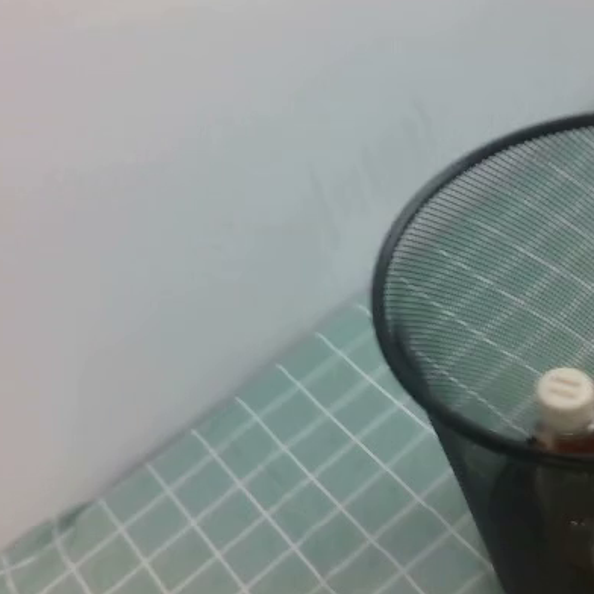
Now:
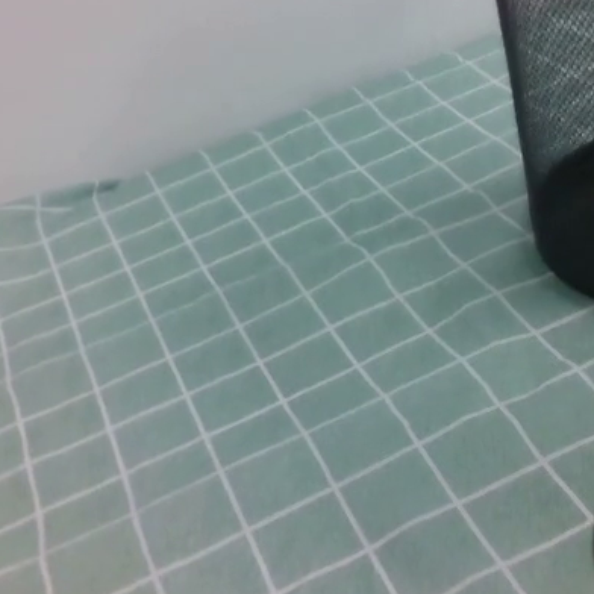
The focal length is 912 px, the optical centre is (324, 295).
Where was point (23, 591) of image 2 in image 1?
out of view
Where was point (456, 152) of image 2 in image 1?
[398, 450]
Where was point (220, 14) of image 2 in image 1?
[146, 352]
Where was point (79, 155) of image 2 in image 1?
[35, 506]
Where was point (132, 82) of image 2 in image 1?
[74, 433]
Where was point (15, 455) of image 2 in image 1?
out of view
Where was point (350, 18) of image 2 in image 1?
[265, 309]
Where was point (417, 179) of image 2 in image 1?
[369, 491]
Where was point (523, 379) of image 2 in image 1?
out of view
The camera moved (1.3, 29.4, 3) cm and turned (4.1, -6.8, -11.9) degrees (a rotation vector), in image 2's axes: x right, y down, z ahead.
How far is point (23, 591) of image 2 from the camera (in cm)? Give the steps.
Match in image 1: out of view, so can't triangulate
Depth ~ 45.0 cm
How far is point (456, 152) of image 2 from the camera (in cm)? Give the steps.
Match in image 1: (398, 450)
Lens distortion: small
Without the rotation = (398, 450) rotated by (-4.1, 6.8, 11.9) degrees = (468, 544)
Disparity in y = 544 - 152 = 392 px
Pixels from centre = 544 - 295 = 249 px
Depth = (focal length * move down - pixels from centre * move ahead) / disparity = (912 * 29.4 - 249 * 3) / 392 = (26812.8 - 747) / 392 = 26065.8 / 392 = 66.5 cm
